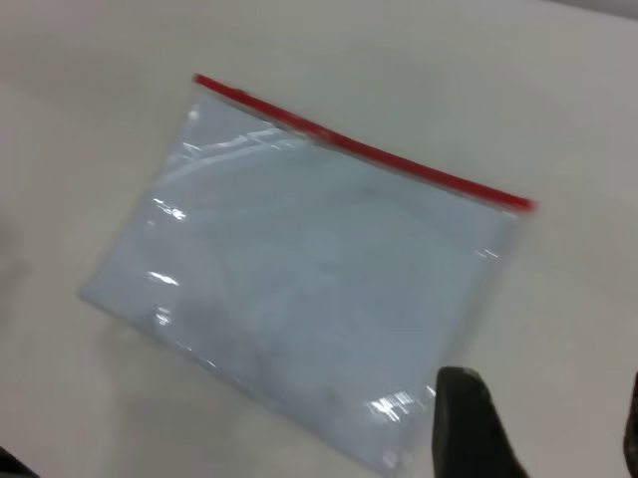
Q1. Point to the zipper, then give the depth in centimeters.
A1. 368,150, 52.2 cm

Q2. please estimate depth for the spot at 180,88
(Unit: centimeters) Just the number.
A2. 59.6

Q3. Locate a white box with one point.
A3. Can't see any white box.

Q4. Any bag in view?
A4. Yes.

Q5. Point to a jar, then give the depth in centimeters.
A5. Jar not found.

